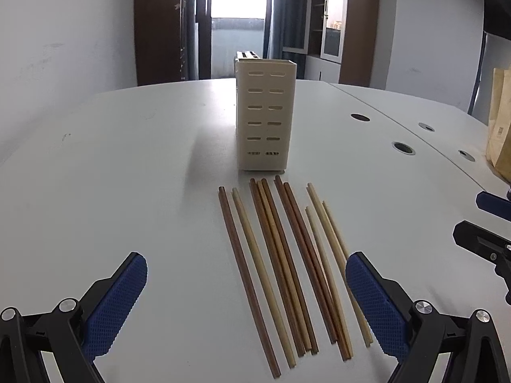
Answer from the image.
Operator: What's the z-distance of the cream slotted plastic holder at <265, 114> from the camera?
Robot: 31.3 cm.
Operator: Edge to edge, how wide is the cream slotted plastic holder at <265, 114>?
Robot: 7.5 cm.
